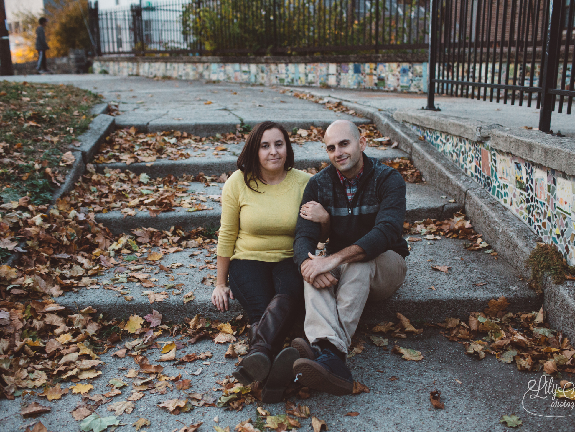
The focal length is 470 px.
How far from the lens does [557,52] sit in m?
3.29

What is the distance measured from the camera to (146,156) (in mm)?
5196

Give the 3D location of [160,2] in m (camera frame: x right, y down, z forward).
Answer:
(-3.98, -6.68, 14.76)

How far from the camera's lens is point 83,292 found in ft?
10.6

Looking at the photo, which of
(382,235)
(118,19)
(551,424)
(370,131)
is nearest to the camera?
(551,424)

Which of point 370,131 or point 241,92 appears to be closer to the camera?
point 370,131

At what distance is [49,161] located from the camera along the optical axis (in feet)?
14.8

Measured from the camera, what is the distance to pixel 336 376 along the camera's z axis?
7.36ft

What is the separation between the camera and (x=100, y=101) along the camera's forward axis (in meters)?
7.27

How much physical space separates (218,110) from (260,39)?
17.2ft

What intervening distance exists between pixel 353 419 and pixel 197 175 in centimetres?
335

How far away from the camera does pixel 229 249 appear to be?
121 inches

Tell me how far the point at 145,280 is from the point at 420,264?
203 cm

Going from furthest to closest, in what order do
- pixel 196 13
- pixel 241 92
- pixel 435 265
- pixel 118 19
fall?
1. pixel 118 19
2. pixel 196 13
3. pixel 241 92
4. pixel 435 265

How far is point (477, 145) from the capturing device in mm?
4061

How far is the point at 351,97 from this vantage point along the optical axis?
8.05 m

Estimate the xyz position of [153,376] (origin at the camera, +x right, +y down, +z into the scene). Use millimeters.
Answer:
(-752, 898, 2647)

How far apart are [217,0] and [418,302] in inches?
446

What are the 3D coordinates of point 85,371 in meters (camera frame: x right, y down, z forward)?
(-1.14, 0.88, 2.68)

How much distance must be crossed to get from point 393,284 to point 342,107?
15.4ft

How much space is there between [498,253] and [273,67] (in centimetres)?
856

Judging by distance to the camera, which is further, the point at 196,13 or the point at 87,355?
the point at 196,13

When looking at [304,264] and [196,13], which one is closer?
[304,264]
